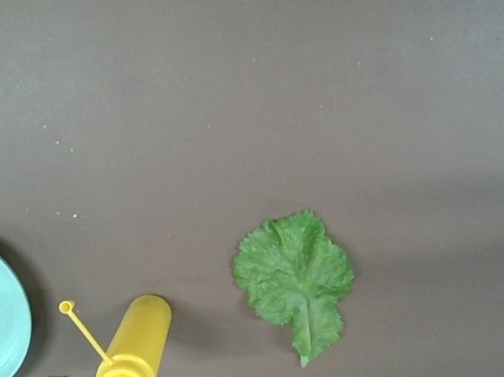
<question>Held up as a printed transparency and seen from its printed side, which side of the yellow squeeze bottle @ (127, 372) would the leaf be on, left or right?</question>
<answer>right</answer>
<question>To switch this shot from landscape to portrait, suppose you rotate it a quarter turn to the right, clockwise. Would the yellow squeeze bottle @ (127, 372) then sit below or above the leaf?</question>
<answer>above</answer>
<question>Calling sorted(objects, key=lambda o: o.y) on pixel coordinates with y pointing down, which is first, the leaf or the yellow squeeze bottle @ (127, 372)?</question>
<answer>the leaf</answer>
